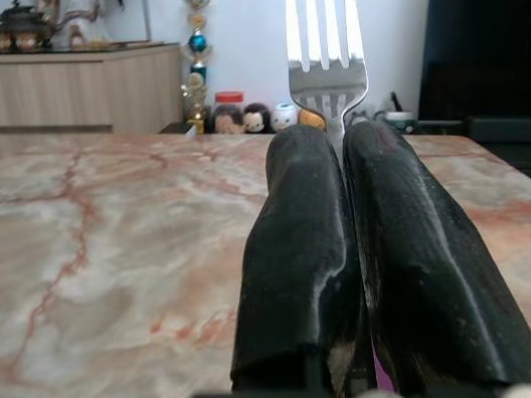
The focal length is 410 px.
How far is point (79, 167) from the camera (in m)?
0.65
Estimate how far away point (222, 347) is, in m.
0.28
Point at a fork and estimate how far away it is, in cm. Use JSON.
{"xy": [327, 90], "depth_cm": 11.7}
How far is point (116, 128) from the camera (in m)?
0.94
